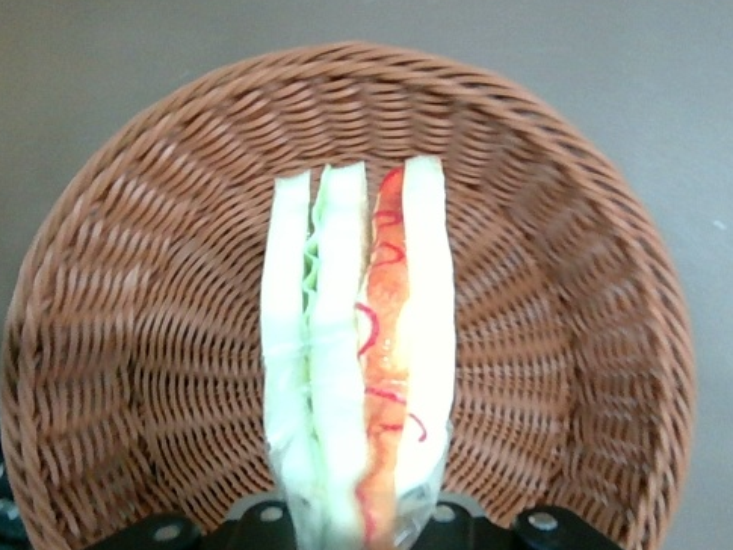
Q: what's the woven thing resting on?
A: The wicker basket is sitting on a plain grey surface.
Q: The reddish-brown wicker basket at pixel (144, 361) and the sandwich at pixel (358, 378): distance? [centimeters]
A: Approximately 20.7 cm.
Q: Is it more than 17 cm from the camera to pixel (732, 139)?
A: Yes
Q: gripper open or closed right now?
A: The gripper looks open, with its two dark jaws apart at the bottom edge.
Q: What's the range from the camera to the sandwich at pixel (358, 378)? [centimeters]
A: 11.8 cm from the camera.
Q: Pixel (732, 139) and pixel (221, 272): distance? [centimeters]
A: About 26.6 cm, straight-line.
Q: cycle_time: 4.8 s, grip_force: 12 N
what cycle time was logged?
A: 4.8 s
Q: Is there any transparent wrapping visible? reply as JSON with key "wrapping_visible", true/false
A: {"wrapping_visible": true}
